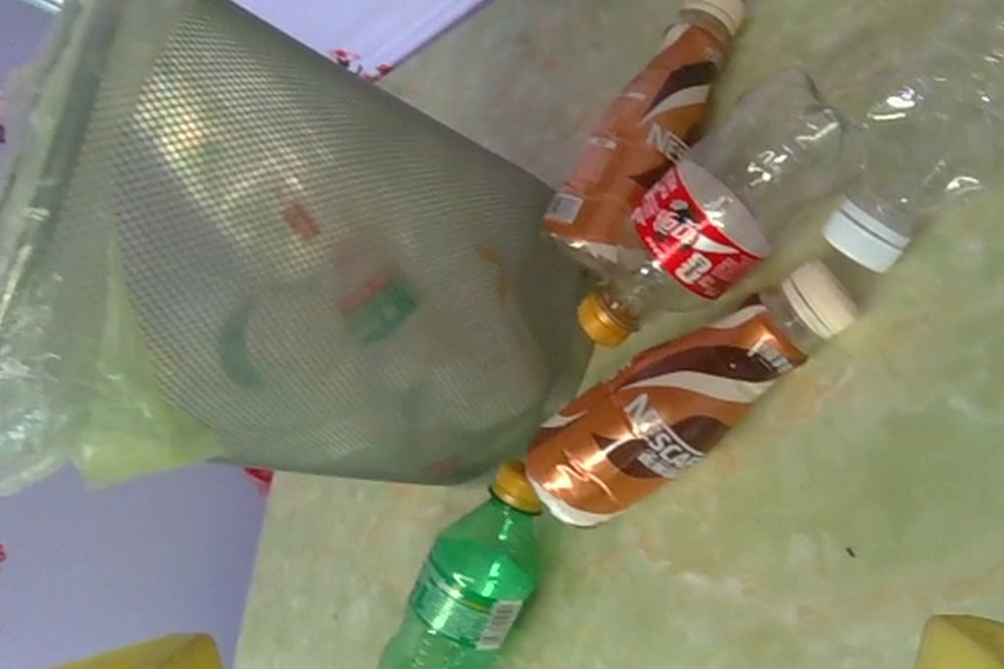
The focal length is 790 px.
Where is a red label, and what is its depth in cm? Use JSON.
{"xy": [700, 224], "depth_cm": 34.8}
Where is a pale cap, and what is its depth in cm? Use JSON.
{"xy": [714, 9], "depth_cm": 42.2}
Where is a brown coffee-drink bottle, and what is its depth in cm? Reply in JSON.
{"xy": [660, 426], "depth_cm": 34.4}
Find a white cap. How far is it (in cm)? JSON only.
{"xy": [867, 236], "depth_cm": 31.4}
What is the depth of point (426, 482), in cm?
48.6
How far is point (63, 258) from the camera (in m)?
0.283
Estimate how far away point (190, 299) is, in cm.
31.9
